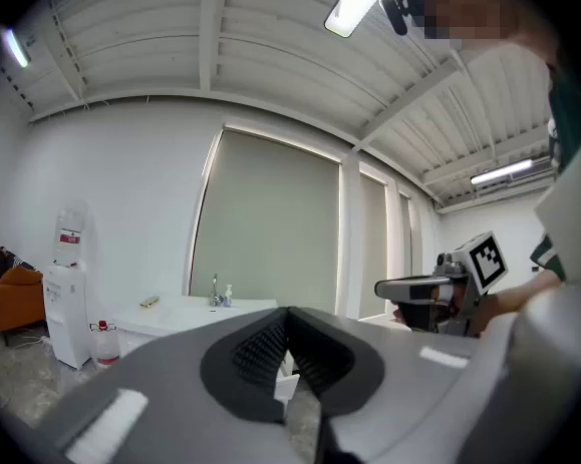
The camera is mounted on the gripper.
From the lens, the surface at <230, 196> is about 1.39 metres away.
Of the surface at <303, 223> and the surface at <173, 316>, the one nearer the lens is the surface at <173, 316>.
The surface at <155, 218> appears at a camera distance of 0.95 metres.
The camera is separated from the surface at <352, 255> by 1.68 metres.
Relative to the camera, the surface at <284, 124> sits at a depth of 1.60 metres.
